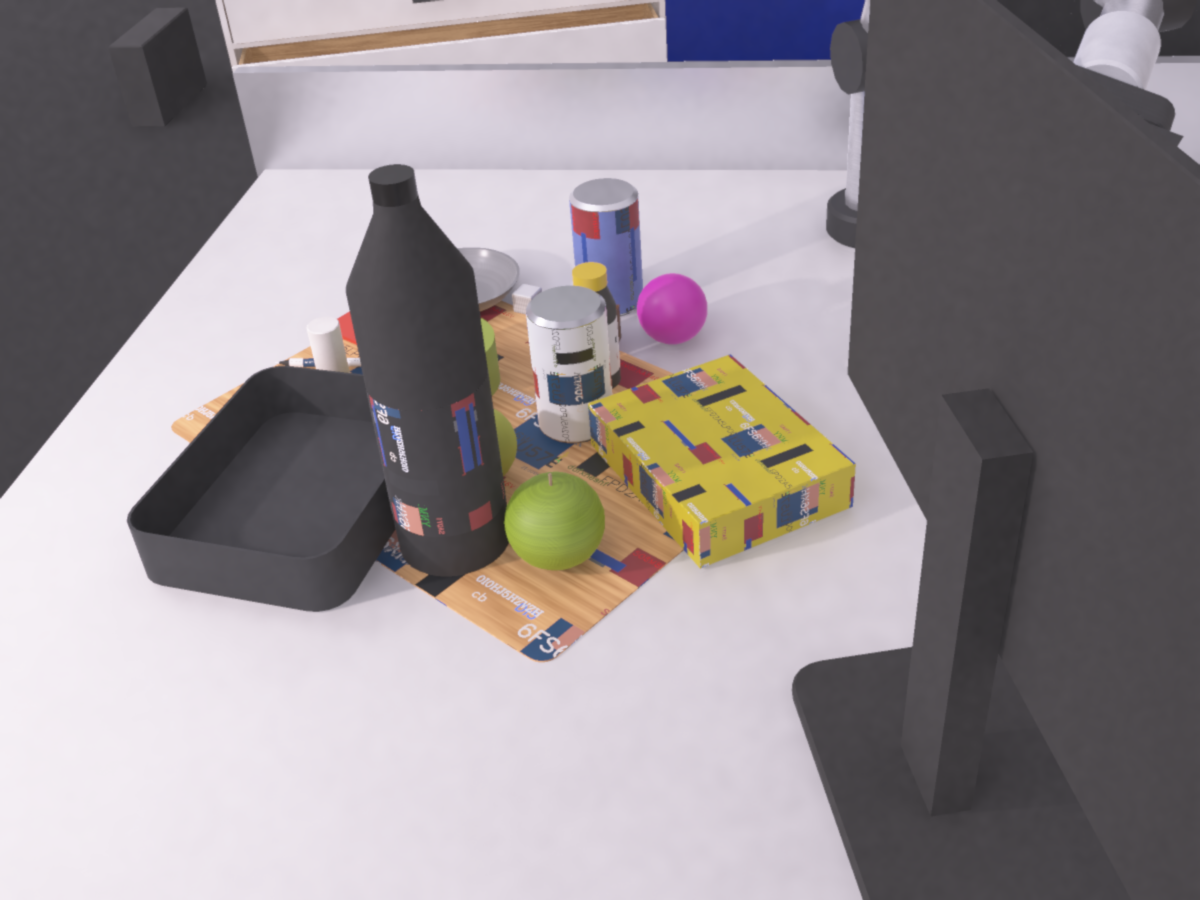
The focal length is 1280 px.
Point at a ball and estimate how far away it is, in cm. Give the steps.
Location: (672, 308)
Endpoints: (647, 334), (697, 284)
Size in the image = √((697 - 647)² + (334 - 284)²) = 71 px
Actual size ≈ 6.5 cm
Depth = focal length × actual size / size in the image = 1280 × 6.5 / 71 = 117.2 cm
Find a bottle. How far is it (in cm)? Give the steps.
Location: (427, 383)
Endpoints: (364, 378), (486, 361)
Size in the image = √((486 - 364)² + (378 - 361)²) = 123 px
Actual size ≈ 8.5 cm
Depth = focal length × actual size / size in the image = 1280 × 8.5 / 123 = 88.5 cm
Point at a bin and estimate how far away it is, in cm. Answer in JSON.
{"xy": [272, 496], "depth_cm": 106.7}
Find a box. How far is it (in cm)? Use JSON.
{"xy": [720, 459], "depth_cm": 100.0}
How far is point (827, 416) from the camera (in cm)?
111.4
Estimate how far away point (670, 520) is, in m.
0.989
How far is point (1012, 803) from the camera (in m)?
0.772
